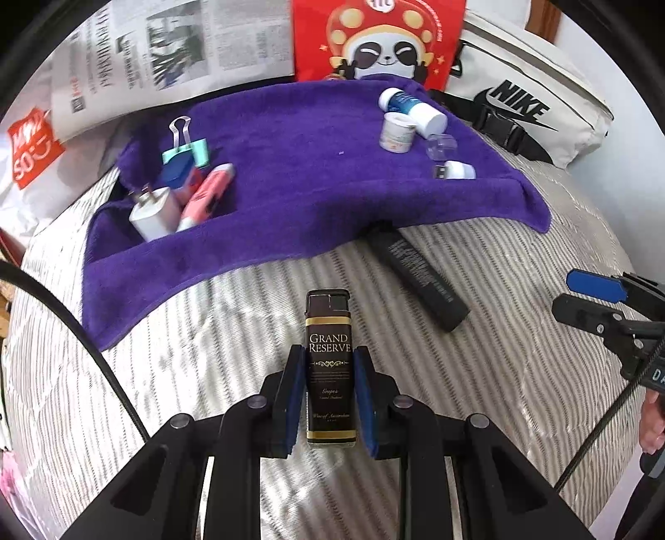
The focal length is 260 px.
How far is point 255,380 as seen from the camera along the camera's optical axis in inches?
4.75

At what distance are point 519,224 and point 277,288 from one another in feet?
0.70

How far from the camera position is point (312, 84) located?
0.22 metres

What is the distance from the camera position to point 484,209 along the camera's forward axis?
0.17 metres

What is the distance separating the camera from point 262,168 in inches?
7.30

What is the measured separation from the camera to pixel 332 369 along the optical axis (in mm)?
113

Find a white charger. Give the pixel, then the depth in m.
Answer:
(151, 213), 0.129 m

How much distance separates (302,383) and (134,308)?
0.12 meters

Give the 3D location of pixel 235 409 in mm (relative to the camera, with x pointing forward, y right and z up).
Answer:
(73, -30, -40)

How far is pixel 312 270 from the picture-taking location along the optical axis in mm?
149

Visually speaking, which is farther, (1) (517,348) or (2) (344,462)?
(1) (517,348)

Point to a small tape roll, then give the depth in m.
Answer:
(397, 133), 0.186 m

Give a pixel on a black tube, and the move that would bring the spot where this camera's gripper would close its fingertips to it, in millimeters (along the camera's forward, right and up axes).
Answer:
[419,273], offset (9, 53, 43)

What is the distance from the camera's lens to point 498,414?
111 millimetres

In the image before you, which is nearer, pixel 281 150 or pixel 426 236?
pixel 426 236

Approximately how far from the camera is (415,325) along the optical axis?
13.6cm

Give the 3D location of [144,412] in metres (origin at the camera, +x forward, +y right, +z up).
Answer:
(0.106, -0.105, -0.071)

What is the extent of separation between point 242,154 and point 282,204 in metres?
0.12

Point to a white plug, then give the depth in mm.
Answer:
(457, 171), 169 mm

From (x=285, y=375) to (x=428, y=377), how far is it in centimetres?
7.7

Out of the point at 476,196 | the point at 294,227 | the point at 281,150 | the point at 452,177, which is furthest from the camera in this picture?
the point at 281,150

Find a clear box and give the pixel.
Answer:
(439,147)

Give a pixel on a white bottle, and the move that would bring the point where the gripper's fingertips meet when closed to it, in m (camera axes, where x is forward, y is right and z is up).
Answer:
(415, 107), offset (0.069, 0.089, 0.218)
